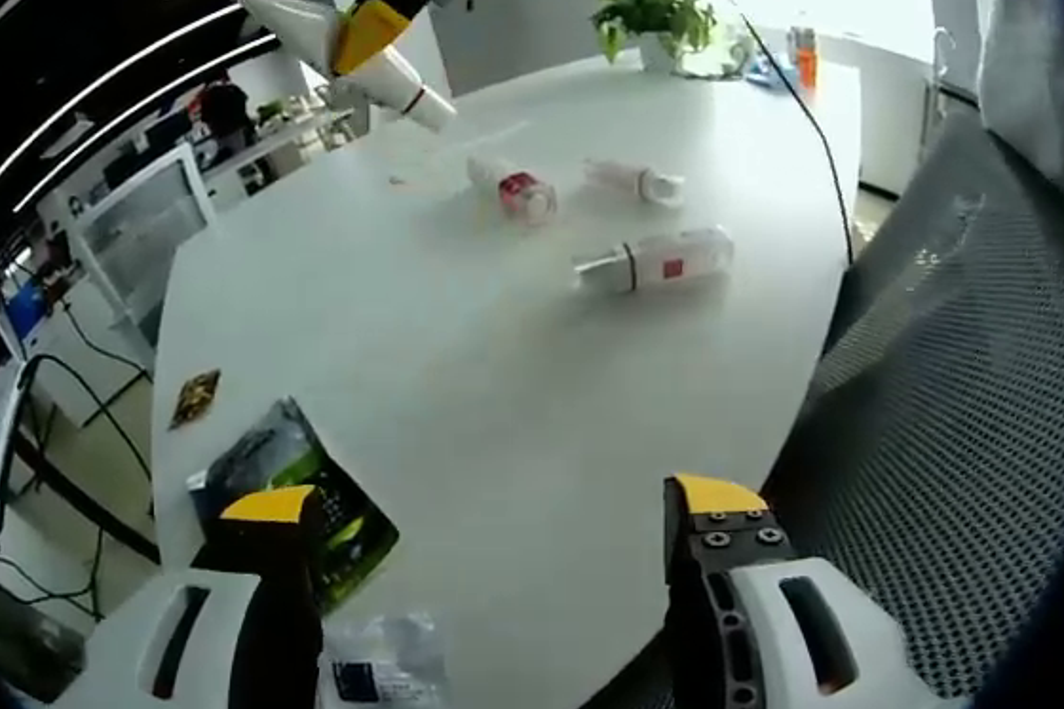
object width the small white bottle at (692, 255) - 1.3 inches
